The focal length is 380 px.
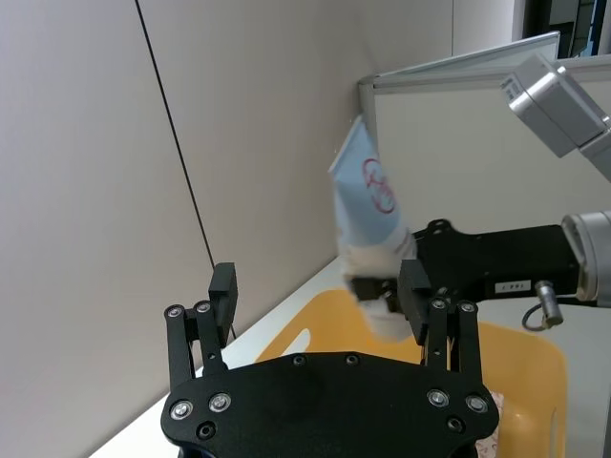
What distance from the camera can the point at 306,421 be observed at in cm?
10.4

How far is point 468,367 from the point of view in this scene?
0.133 metres

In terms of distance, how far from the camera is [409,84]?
27.32 inches

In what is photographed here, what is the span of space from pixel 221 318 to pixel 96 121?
13.60 inches

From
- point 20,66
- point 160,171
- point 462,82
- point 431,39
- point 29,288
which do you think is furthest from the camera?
point 431,39

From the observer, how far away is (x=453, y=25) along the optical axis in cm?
101.9

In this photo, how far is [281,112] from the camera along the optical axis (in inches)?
23.98

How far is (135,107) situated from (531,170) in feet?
2.010

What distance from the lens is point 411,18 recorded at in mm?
847

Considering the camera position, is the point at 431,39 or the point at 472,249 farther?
the point at 431,39

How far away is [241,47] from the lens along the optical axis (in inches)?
20.37

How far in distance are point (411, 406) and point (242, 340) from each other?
1.913 feet

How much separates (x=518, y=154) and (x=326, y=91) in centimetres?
35.0

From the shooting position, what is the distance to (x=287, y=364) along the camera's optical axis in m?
0.120

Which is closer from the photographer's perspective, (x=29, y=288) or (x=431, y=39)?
(x=29, y=288)

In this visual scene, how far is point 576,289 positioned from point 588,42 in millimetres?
2541

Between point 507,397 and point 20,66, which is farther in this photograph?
point 507,397

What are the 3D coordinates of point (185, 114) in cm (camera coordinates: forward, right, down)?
(48.0, -15.2, -14.9)

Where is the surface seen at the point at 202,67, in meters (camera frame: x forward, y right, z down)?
(0.480, -0.130, -0.210)

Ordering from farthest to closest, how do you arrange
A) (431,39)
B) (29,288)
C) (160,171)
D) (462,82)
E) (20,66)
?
(431,39), (462,82), (160,171), (29,288), (20,66)

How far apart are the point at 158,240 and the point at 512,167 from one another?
58.9cm

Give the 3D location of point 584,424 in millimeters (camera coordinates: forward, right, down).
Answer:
(423, 319, 220)

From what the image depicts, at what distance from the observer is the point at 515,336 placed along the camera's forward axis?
0.385m
